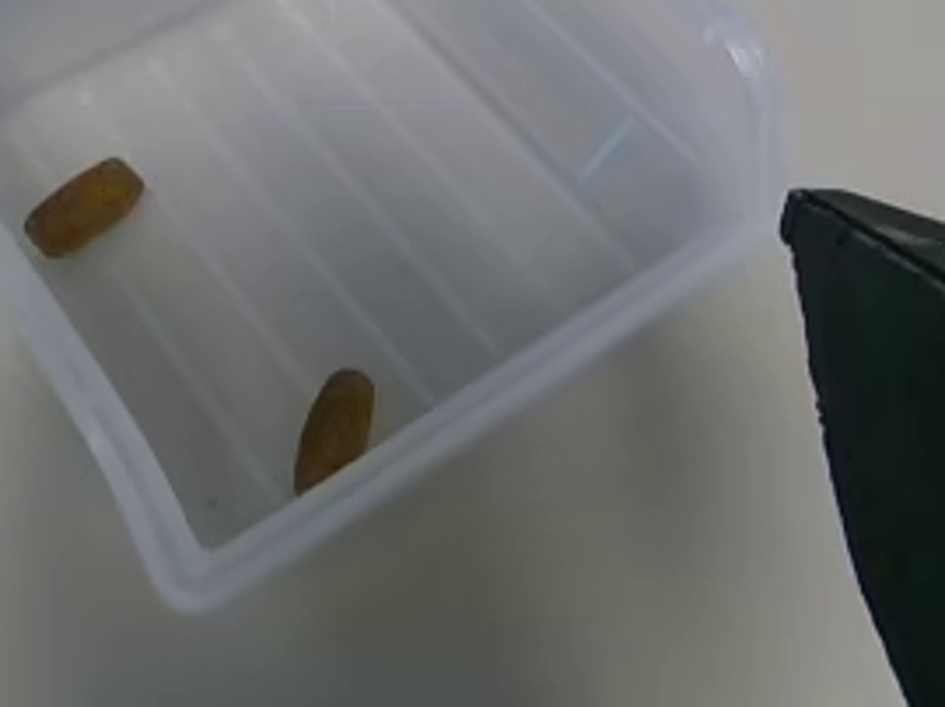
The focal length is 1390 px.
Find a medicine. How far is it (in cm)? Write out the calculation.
Location: (99, 197)
Edge pixels: (35, 245), (133, 171)
Apparent span = sqrt((133 - 35)**2 + (245 - 171)**2) = 123 px
Real span ~ 1.6 cm
Depth = focal length * real span / apparent span = 1390 * 1.6 / 123 = 18.1 cm
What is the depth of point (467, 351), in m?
0.182
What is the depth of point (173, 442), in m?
0.174
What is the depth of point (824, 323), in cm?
11.5
